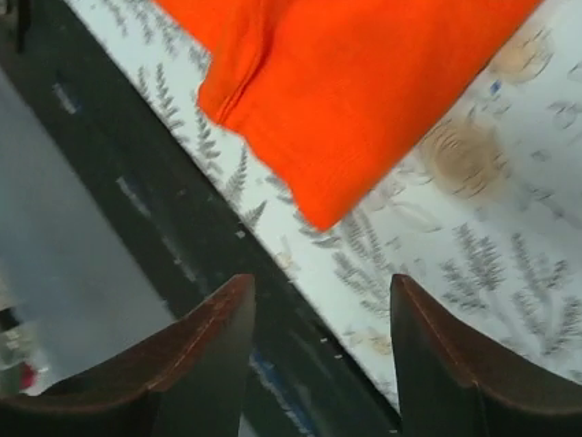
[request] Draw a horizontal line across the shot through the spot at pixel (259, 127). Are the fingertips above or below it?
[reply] Below
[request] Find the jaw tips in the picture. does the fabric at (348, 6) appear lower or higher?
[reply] Higher
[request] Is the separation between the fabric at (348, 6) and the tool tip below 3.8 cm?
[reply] No
